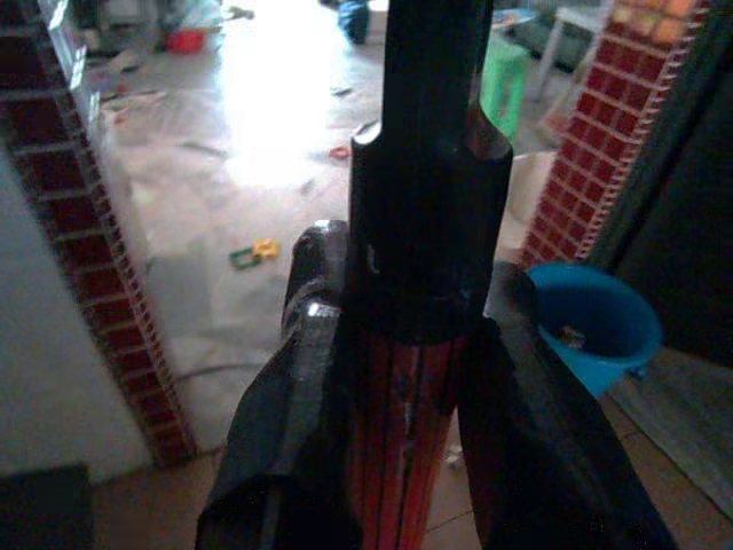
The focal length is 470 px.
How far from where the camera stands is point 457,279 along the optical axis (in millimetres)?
69

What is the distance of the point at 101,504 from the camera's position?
0.819 meters

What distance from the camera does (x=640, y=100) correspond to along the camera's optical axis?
2.828 feet

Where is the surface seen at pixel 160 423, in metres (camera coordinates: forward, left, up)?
(0.799, 0.360, -0.260)

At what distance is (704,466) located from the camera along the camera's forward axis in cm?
93.7

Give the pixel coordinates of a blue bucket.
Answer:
[591, 321]

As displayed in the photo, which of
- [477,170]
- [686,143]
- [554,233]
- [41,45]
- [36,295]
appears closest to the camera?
[477,170]

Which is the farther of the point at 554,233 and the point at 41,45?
the point at 554,233

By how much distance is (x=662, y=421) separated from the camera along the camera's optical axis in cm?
101.0

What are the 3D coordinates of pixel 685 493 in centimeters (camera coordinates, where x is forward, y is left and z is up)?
(89.9, -60.1, -42.6)

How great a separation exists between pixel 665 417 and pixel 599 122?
650 millimetres

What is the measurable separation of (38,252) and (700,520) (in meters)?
1.142

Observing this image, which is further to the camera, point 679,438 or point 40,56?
point 679,438

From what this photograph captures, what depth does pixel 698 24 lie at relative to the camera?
0.760 meters

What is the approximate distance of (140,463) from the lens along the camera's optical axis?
34.02 inches

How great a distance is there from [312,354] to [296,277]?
0.033 meters

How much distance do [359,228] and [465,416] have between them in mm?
38

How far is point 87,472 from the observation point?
806 millimetres
